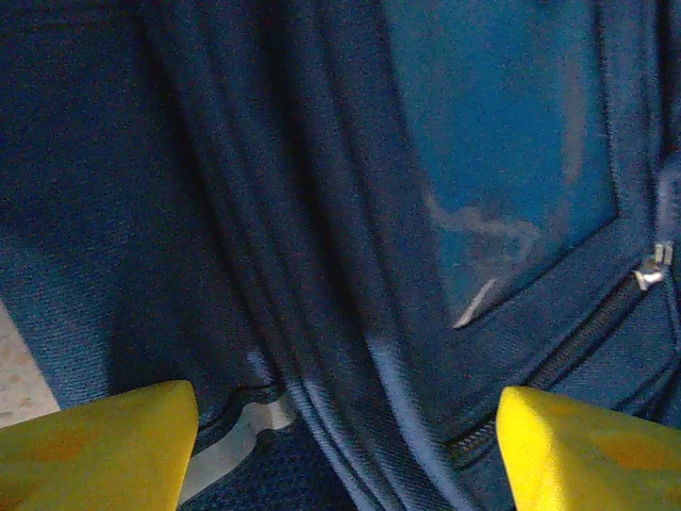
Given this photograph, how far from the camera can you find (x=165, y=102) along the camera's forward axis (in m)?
0.083

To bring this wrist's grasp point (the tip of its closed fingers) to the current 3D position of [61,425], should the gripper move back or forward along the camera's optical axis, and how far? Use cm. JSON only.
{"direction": "back", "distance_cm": 2.3}

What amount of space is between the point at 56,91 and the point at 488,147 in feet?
0.360

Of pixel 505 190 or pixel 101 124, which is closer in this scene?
pixel 101 124

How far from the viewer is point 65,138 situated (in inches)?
3.12

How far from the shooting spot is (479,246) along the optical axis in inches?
5.07

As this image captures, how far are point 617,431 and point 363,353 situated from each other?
56 mm

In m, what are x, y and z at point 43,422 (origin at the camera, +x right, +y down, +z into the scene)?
(-0.051, 0.029, 0.071)

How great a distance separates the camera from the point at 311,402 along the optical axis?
102 mm

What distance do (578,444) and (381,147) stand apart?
0.072m

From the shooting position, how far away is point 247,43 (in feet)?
0.267

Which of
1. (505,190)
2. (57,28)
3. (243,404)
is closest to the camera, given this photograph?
(57,28)

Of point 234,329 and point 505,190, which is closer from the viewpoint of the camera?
point 234,329

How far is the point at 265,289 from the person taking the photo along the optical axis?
0.094m

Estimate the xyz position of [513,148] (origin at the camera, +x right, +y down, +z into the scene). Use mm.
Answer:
(54, -33, 130)

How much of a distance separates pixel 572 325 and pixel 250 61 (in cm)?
14.0

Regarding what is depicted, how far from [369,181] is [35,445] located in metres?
0.081

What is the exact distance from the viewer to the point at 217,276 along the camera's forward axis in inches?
3.68

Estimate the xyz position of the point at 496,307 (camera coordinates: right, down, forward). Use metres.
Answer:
(0.051, 0.017, 0.134)

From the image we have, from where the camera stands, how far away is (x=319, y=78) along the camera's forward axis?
0.289 feet

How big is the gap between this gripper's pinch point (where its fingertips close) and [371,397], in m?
0.019

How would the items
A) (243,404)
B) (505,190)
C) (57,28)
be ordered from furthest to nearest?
1. (505,190)
2. (243,404)
3. (57,28)

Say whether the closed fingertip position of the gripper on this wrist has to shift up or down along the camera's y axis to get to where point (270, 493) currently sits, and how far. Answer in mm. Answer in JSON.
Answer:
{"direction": "down", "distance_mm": 24}

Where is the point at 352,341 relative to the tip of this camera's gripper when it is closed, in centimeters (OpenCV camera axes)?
(0.2, -1.2, 1.2)

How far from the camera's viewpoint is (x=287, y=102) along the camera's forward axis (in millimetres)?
88

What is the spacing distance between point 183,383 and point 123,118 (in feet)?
0.183
